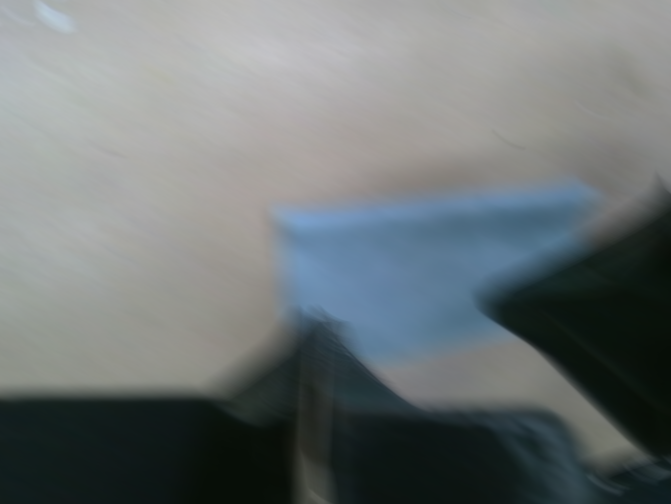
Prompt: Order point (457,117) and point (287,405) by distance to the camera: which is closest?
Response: Point (287,405).

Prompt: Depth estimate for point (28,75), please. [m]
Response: 0.14 metres.

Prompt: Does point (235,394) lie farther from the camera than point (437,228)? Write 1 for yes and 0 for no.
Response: 0

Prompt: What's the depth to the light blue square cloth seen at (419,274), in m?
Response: 0.18 metres.

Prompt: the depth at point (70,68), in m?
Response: 0.14 metres.

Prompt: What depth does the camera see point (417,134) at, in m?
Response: 0.17 metres.

